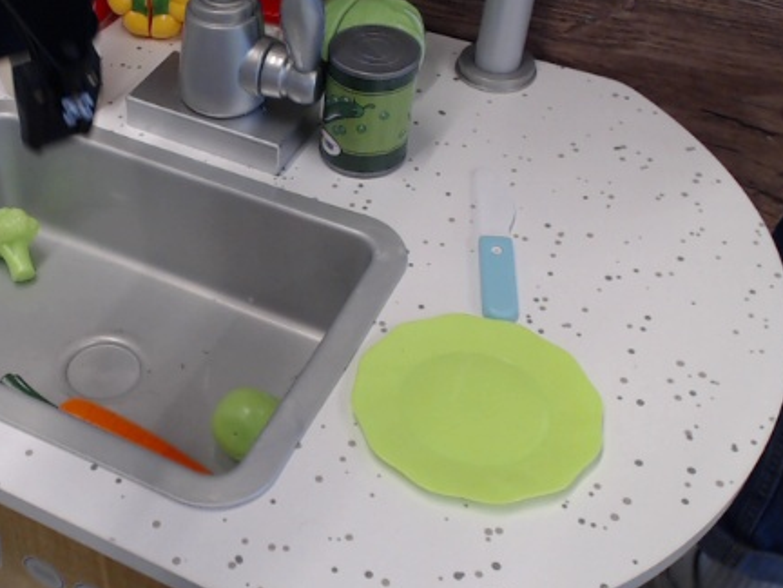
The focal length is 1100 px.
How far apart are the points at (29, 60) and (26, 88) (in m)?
0.009
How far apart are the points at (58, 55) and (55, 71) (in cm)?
1.6
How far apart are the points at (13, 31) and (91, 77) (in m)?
0.075
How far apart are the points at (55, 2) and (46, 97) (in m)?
0.033
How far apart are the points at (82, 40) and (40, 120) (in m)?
0.042
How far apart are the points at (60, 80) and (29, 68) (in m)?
0.011
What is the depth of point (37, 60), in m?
0.381
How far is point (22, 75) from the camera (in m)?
0.380
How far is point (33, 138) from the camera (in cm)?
41.0
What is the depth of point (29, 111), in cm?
39.2
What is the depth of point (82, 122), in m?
0.421
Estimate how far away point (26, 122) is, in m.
0.403
